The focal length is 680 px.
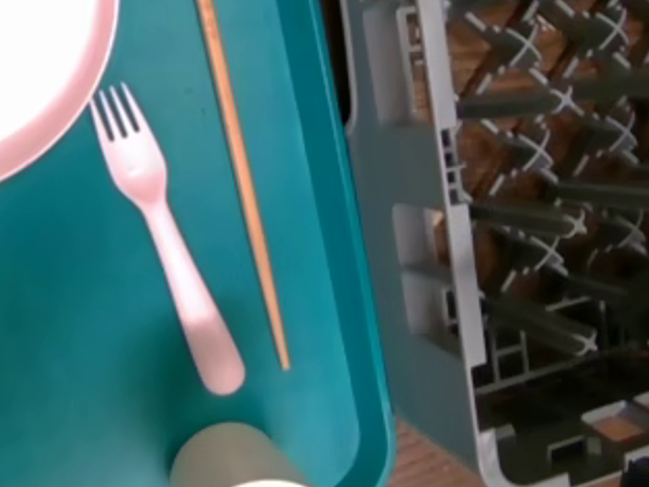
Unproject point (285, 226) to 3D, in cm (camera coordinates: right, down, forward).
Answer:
(-2.0, -0.9, 34.4)

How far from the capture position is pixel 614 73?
1.205ft

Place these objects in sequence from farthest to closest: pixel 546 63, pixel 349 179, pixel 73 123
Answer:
1. pixel 546 63
2. pixel 349 179
3. pixel 73 123

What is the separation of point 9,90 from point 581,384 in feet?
1.070

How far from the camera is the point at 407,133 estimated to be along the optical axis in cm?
27.9

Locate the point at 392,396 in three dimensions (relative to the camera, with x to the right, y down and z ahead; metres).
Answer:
(0.036, 0.081, 0.360)

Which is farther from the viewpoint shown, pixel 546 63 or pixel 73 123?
pixel 546 63

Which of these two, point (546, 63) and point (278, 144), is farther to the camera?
point (546, 63)

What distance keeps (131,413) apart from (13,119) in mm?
153

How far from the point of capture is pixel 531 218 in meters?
0.316

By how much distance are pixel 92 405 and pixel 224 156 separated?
0.457ft

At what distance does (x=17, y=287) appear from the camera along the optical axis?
1.015 feet

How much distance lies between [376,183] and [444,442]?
12.4 centimetres

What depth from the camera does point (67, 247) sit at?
1.028ft

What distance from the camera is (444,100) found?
0.255 m

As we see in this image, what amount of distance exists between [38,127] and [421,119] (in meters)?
0.166

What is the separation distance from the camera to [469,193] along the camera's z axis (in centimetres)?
36.7

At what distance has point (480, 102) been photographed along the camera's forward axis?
1.092 feet

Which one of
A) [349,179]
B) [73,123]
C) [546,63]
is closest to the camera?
[73,123]

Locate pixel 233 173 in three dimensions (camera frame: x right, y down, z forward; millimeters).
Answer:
(-45, -35, 330)

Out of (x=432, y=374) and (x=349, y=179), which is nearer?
(x=432, y=374)

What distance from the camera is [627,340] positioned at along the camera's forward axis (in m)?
0.396

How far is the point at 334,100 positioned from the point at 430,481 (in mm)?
229
